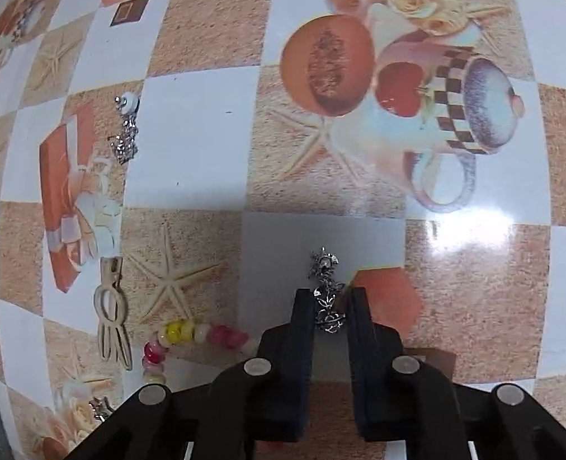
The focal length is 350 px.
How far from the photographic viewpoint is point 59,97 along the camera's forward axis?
0.173 m

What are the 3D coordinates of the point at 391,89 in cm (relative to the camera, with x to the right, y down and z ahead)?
(4.4, -5.8, 12.9)

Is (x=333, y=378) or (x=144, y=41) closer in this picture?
(x=333, y=378)

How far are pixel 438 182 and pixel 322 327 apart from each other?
72mm

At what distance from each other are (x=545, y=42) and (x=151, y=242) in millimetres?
212

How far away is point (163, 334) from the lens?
14.3 cm

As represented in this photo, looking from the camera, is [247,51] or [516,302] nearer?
[516,302]

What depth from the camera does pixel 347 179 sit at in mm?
130

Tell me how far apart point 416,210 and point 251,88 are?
0.287 ft

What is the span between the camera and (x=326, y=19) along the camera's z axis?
0.137m

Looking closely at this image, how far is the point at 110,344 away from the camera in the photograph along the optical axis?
0.496 ft

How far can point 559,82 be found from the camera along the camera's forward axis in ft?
0.362

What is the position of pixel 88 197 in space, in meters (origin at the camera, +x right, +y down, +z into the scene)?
(-0.103, -0.016, 0.159)

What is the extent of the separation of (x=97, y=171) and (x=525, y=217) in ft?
0.659

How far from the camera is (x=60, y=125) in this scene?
0.557 feet

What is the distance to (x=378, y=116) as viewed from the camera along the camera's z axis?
0.129 meters

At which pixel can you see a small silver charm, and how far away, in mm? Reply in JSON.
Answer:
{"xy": [326, 309], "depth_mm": 128}
